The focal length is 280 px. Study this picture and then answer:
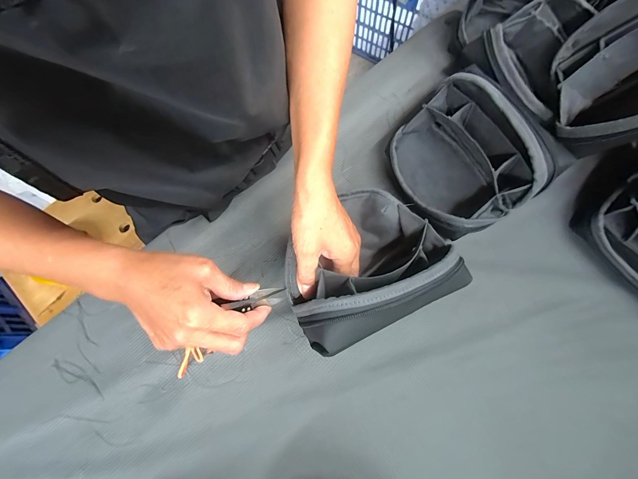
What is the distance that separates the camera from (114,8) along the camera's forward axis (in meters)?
0.108

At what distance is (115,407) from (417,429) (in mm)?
346

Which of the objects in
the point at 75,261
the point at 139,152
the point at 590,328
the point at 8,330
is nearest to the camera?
the point at 139,152

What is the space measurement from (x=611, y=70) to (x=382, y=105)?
0.257m

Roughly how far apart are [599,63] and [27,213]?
0.556 metres

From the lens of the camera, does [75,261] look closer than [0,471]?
Yes

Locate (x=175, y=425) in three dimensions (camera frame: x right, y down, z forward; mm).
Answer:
(-160, 208, 310)

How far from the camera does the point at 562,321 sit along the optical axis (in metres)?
0.336

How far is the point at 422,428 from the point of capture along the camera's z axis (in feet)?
1.019

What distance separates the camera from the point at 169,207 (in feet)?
1.209

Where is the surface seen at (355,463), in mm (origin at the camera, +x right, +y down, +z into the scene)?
(40, 241, 298)

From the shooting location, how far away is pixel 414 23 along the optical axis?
135.3 centimetres

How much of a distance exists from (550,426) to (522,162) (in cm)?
29.7

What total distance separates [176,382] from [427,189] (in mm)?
395

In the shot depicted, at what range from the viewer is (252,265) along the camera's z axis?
1.205 feet

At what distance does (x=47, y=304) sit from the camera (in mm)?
595

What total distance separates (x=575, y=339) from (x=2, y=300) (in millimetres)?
1367

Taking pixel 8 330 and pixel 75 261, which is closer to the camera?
pixel 75 261

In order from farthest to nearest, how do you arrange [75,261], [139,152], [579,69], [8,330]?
[8,330] → [579,69] → [75,261] → [139,152]

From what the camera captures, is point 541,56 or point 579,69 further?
point 541,56

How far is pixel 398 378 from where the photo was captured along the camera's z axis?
12.87 inches

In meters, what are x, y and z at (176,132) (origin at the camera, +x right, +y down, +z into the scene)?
(-0.105, -0.079, 0.205)

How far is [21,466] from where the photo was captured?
303 mm
